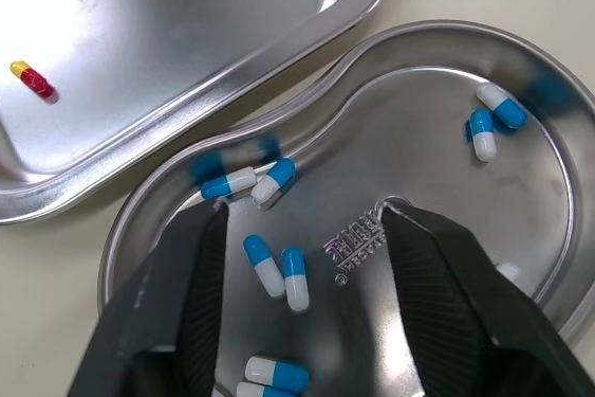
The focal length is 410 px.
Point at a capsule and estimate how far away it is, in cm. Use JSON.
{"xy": [32, 78], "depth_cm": 18.0}
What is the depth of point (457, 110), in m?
0.164
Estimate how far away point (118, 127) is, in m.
0.177
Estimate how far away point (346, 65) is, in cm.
14.8
